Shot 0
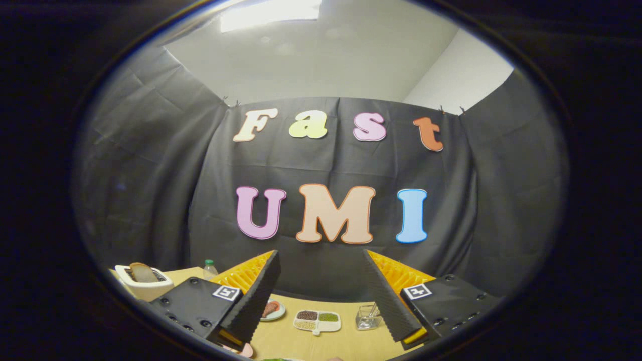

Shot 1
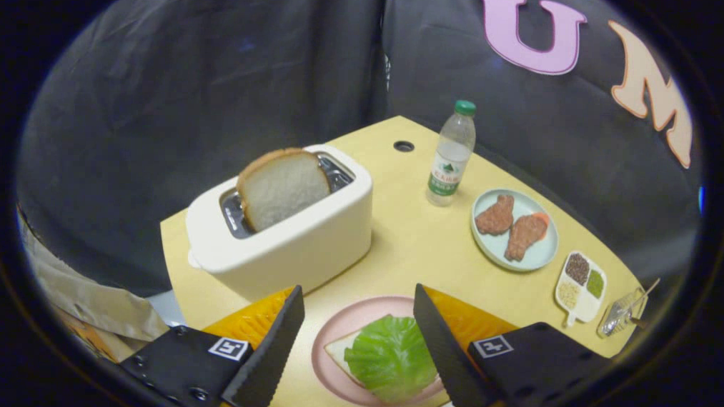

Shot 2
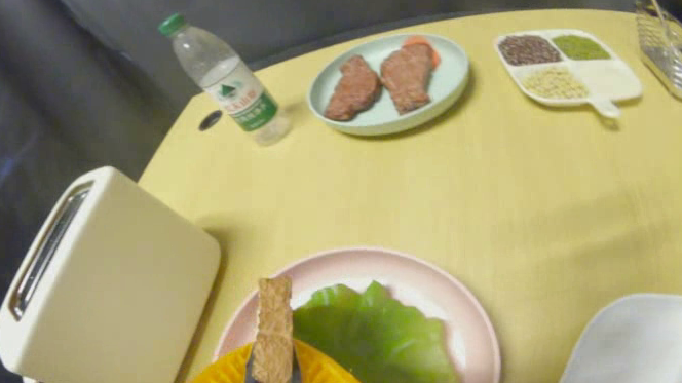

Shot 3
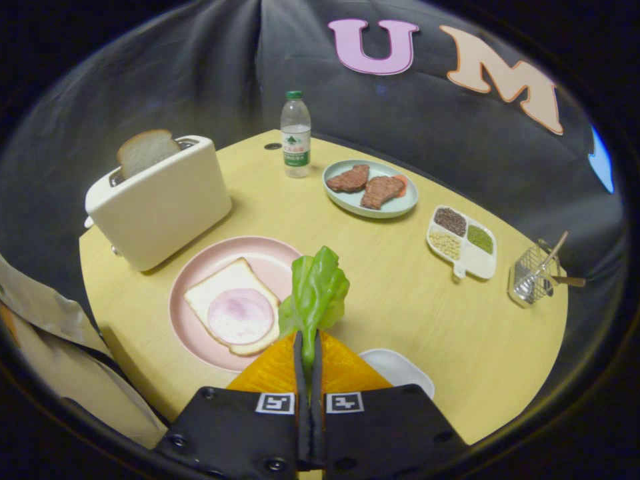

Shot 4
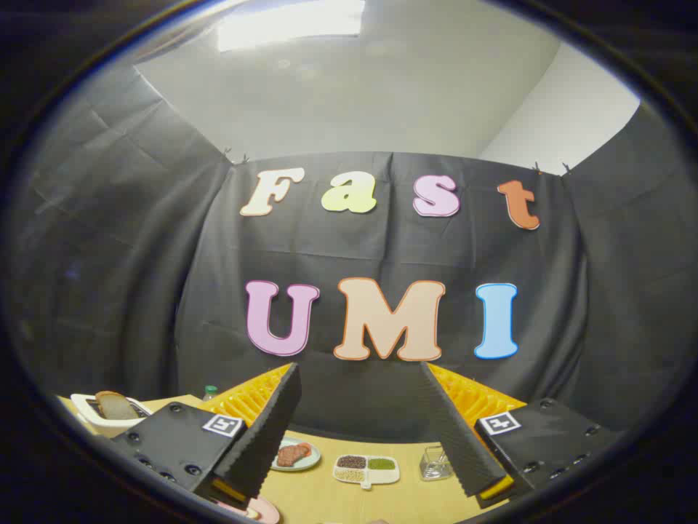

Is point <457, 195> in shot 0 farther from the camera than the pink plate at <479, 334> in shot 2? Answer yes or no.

Yes.

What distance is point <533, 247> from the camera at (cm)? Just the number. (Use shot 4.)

63.6

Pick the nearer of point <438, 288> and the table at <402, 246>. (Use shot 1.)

point <438, 288>

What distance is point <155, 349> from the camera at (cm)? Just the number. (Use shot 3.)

20.3

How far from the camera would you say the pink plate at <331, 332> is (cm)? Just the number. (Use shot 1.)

26.9

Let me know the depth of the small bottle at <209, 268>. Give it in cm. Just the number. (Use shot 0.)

40.9

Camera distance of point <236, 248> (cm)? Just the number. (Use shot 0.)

72.0

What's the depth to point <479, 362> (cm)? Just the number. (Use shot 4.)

56.8

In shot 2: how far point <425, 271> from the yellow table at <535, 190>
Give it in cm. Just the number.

12.7

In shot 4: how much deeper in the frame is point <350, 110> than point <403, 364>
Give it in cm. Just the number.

99.0

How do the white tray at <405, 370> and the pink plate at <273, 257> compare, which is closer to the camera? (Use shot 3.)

white tray

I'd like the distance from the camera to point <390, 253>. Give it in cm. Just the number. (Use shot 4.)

74.3

